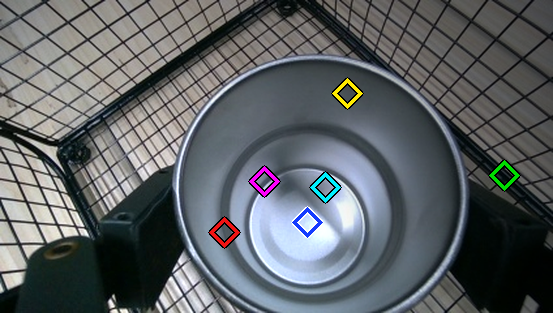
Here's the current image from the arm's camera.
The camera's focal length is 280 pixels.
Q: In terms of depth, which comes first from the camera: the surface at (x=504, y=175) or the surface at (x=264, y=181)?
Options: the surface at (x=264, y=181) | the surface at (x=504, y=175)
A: the surface at (x=264, y=181)
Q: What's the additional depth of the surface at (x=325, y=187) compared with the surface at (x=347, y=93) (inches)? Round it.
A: 1 in
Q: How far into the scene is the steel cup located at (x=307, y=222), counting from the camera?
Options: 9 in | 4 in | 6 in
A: 4 in
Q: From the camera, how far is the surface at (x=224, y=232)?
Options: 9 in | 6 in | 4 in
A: 4 in
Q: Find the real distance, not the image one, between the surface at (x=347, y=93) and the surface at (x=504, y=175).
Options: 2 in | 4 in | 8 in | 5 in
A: 5 in
